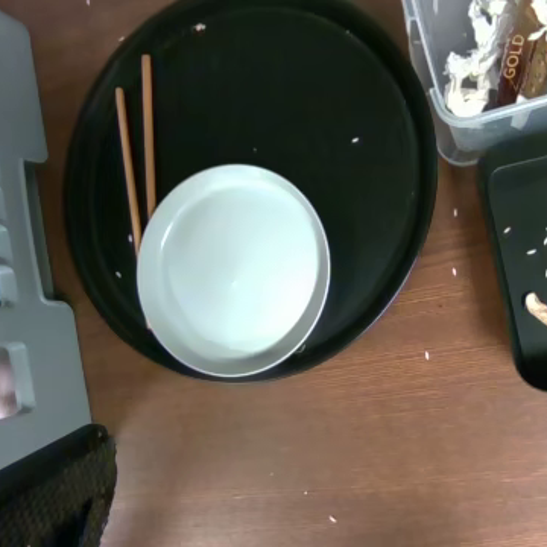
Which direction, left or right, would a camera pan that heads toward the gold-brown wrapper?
right

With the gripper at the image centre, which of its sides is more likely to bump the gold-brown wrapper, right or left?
right

